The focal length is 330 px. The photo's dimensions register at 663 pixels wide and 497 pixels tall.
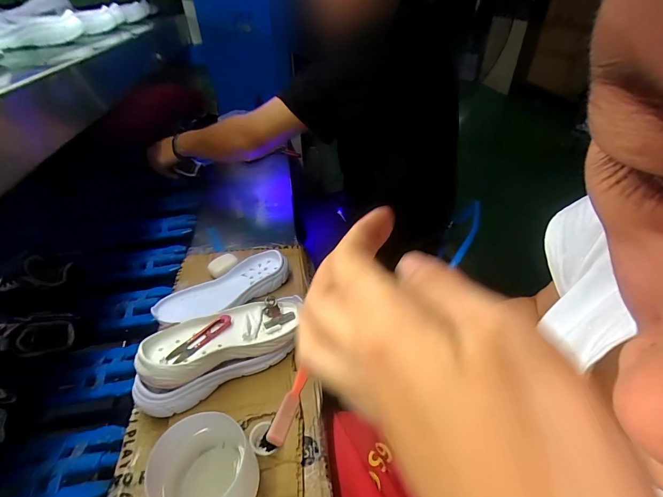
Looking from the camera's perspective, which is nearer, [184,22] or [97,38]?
[97,38]

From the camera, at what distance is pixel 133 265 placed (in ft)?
2.519

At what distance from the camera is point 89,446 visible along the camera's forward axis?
0.459 meters

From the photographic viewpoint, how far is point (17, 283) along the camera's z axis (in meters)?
0.642

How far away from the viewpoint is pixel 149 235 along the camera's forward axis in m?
0.873

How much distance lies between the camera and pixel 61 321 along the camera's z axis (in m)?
0.567

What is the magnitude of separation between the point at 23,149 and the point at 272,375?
2.604 feet

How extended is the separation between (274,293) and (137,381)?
0.262 m

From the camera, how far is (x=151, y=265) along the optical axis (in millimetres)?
771

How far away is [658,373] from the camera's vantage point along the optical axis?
177mm

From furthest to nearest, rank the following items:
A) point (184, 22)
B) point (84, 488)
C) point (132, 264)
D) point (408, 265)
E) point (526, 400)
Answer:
1. point (184, 22)
2. point (132, 264)
3. point (84, 488)
4. point (408, 265)
5. point (526, 400)

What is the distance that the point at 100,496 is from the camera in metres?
0.412

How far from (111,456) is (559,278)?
58.1 centimetres

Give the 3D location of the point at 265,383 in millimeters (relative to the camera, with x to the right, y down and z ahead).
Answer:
(-94, 193, 476)

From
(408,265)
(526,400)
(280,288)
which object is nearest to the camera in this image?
(526,400)

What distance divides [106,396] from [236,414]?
0.247 meters

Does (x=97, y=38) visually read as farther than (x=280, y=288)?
Yes

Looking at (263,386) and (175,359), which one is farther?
(263,386)

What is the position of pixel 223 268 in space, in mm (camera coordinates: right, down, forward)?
(-214, 40, 659)

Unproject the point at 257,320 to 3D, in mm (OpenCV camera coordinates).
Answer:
(-114, 112, 515)

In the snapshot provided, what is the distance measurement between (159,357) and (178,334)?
1.48 inches

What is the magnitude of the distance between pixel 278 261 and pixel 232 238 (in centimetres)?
17.1

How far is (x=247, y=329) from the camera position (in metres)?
0.480
